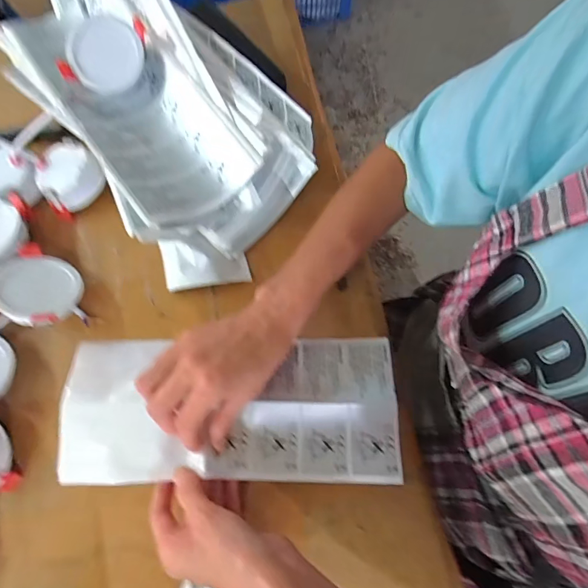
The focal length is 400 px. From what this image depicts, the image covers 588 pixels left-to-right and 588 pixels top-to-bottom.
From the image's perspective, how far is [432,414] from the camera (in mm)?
401

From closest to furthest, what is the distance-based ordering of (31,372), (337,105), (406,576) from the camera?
(406,576) < (31,372) < (337,105)

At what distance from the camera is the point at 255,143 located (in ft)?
1.25

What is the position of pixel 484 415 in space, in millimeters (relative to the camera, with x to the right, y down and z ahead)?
(140, 89, 292)

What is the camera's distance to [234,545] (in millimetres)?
264

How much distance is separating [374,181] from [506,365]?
0.20m

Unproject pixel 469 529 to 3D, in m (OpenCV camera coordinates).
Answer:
(0.164, 0.221, 0.373)

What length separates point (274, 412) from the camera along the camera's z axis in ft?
1.15

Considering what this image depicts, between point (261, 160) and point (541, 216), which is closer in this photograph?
point (541, 216)

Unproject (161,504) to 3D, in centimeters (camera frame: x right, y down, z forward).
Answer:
(-10.7, 17.1, 32.3)

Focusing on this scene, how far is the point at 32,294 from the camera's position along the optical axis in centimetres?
37.2

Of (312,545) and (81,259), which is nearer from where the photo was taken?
(312,545)

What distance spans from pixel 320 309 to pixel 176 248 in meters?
0.16

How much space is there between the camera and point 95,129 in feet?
1.27

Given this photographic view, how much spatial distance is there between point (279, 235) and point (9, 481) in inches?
13.13

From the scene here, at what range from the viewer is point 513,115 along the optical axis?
251mm

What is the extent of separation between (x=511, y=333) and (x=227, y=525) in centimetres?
23.5

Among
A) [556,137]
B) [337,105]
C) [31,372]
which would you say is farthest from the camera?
[337,105]

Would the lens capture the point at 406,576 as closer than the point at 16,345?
Yes

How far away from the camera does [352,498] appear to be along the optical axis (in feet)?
1.15

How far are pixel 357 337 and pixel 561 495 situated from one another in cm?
20.2

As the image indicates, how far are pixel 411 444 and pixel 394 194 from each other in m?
0.24

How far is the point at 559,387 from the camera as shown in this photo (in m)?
0.24
